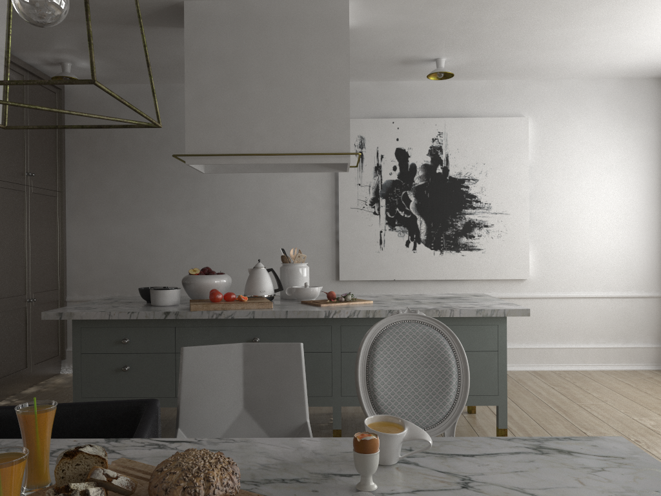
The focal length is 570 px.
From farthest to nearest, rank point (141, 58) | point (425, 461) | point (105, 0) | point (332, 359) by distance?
point (141, 58) → point (105, 0) → point (332, 359) → point (425, 461)

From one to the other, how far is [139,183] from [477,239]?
2.81 meters

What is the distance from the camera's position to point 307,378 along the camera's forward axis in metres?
2.85

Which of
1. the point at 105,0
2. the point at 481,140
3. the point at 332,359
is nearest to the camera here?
the point at 332,359

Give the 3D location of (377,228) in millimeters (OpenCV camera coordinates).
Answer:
(387, -160, 4665)

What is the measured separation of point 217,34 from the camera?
3121mm

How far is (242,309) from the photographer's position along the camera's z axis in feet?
9.21

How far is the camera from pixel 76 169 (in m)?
4.73

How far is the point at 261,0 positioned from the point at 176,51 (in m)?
1.07

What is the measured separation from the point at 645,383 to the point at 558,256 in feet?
3.73

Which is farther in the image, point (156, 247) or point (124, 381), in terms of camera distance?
point (156, 247)

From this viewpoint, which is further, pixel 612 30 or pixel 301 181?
pixel 301 181

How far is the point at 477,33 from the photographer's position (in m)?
3.65

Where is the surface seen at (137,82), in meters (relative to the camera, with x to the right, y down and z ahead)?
(-1.58, -1.35, 4.67)

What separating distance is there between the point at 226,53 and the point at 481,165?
239cm

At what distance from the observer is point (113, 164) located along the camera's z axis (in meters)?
4.72

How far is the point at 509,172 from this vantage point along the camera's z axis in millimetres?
4649

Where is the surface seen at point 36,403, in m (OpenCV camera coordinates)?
(-0.56, 0.29, 1.09)

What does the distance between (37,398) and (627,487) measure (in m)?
3.87

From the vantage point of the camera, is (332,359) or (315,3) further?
(315,3)

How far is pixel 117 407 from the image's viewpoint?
5.40 feet

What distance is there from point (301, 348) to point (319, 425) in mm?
1701

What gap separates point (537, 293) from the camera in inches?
185
